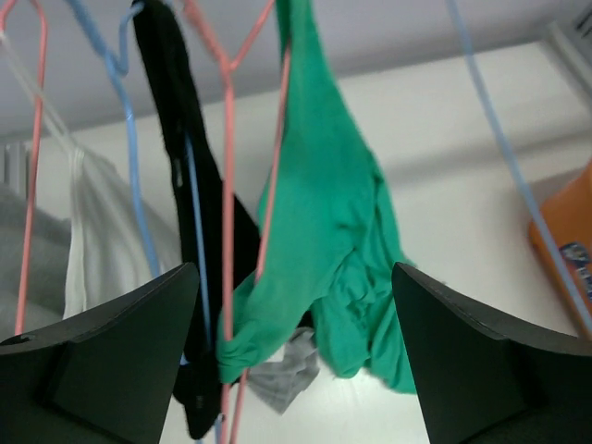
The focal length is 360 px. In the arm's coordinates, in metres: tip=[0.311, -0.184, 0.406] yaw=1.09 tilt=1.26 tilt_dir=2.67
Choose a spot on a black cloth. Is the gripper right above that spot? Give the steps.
Black cloth: pixel (198, 388)
Going straight down, the gripper lands at: (299, 317)
Error right in the picture ≈ -0.051 m
Error up in the picture ≈ -0.048 m
Picture right, in the arm's axes = (cos(yaw), sin(yaw)) = (cos(1.09), sin(1.09)) = (0.462, 0.887)
Picture up, in the arm's axes = (-sin(yaw), cos(yaw)) = (-0.887, 0.462)
Move = error right * picture right + error up * picture up = -0.051 * (0.462, 0.887) + (-0.048) * (-0.887, 0.462) = (0.019, -0.067) m
Goal = tip + move = (0.311, -0.184) + (0.019, -0.067) = (0.330, -0.251) m
Length of the move = sqrt(0.019^2 + (-0.067)^2) = 0.070 m
Lined up (within 0.02 m)? 0.070 >= 0.02, so no
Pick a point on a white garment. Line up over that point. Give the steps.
White garment: pixel (107, 263)
Going straight down, the gripper lands at: (299, 317)
Error right in the picture ≈ -0.199 m
Error up in the picture ≈ 0.063 m
Picture right, in the arm's axes = (cos(yaw), sin(yaw)) = (cos(1.09), sin(1.09)) = (0.462, 0.887)
Picture up, in the arm's axes = (-sin(yaw), cos(yaw)) = (-0.887, 0.462)
Move = error right * picture right + error up * picture up = -0.199 * (0.462, 0.887) + 0.063 * (-0.887, 0.462) = (-0.148, -0.147) m
Goal = tip + move = (0.311, -0.184) + (-0.148, -0.147) = (0.163, -0.331) m
Length of the move = sqrt((-0.148)^2 + (-0.147)^2) = 0.209 m
Lined up to begin with (within 0.02 m)? 0.209 >= 0.02, so no
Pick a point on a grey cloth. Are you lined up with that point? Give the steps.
Grey cloth: pixel (276, 381)
Going straight down, the gripper lands at: (299, 317)
Error right in the picture ≈ -0.033 m
Error up in the picture ≈ -0.053 m
Picture right, in the arm's axes = (cos(yaw), sin(yaw)) = (cos(1.09), sin(1.09)) = (0.462, 0.887)
Picture up, in the arm's axes = (-sin(yaw), cos(yaw)) = (-0.887, 0.462)
Move = error right * picture right + error up * picture up = -0.033 * (0.462, 0.887) + (-0.053) * (-0.887, 0.462) = (0.032, -0.054) m
Goal = tip + move = (0.311, -0.184) + (0.032, -0.054) = (0.343, -0.238) m
Length of the move = sqrt(0.032^2 + (-0.054)^2) = 0.063 m
Lined up (within 0.02 m)? 0.063 >= 0.02, so no
